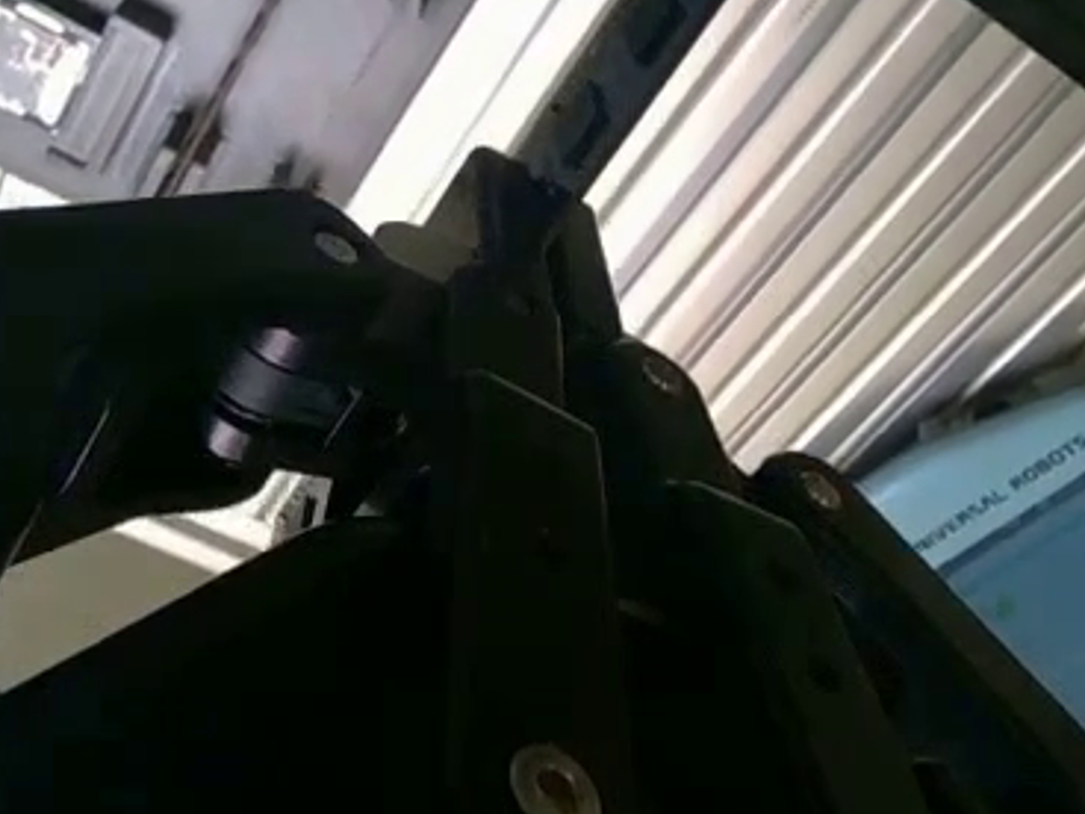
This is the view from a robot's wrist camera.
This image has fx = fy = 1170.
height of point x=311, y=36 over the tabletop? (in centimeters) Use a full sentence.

Relative to the tabletop, the height of point x=311, y=36 is 0.0 centimeters.

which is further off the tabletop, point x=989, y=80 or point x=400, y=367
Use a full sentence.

The one that's higher is point x=400, y=367.

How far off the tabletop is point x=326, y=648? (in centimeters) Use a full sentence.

Measured up from the tabletop, point x=326, y=648 is at 29.2 centimeters.

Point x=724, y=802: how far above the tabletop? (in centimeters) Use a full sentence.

Point x=724, y=802 is 29.9 centimeters above the tabletop.

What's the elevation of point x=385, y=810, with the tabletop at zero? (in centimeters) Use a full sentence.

Relative to the tabletop, the height of point x=385, y=810 is 30.3 centimeters.

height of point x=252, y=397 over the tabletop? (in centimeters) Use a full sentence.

Point x=252, y=397 is 25.9 centimeters above the tabletop.

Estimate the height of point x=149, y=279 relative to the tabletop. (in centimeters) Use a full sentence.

Point x=149, y=279 is 26.3 centimeters above the tabletop.

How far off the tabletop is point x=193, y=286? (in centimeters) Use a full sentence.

Relative to the tabletop, the height of point x=193, y=286 is 26.1 centimeters.

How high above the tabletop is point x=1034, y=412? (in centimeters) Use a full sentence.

Measured up from the tabletop, point x=1034, y=412 is at 2.7 centimeters.

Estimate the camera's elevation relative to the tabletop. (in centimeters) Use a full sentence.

The camera is 34.4 centimeters above the tabletop.

